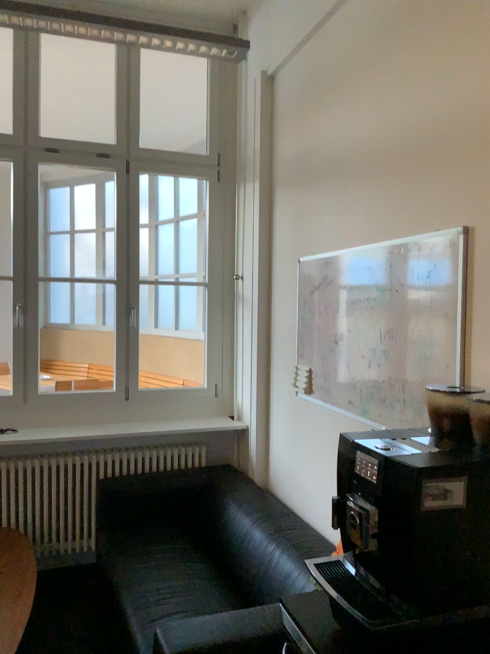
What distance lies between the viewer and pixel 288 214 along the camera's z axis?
2.92 m

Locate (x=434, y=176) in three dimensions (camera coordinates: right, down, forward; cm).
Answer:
(61, -46, 174)

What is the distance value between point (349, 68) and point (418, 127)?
617 mm

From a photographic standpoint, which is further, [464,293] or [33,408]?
[33,408]

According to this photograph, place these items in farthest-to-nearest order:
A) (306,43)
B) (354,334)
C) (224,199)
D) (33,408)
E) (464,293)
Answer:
(224,199) > (33,408) > (306,43) > (354,334) > (464,293)

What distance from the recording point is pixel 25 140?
10.8 ft

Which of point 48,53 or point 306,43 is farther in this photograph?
point 48,53

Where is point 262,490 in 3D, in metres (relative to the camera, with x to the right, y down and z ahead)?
(0.10, 0.94, 2.99)

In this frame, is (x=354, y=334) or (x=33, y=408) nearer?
(x=354, y=334)

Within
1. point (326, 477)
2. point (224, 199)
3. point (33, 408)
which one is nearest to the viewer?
point (326, 477)

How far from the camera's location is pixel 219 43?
2395 millimetres

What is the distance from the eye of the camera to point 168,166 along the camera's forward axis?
145 inches

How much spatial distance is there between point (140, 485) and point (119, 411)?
527mm

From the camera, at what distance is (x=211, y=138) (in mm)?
3787

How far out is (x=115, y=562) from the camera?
2619 millimetres

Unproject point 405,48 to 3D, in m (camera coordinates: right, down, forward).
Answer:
(0.56, -0.93, 1.87)

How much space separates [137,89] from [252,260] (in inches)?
56.0

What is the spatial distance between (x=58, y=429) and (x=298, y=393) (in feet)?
4.91

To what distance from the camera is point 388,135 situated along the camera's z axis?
1997 mm

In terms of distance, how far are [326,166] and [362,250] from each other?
1.79 feet

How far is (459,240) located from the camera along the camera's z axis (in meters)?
1.63

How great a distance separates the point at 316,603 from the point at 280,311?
1.57m

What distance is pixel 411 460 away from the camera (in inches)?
45.9
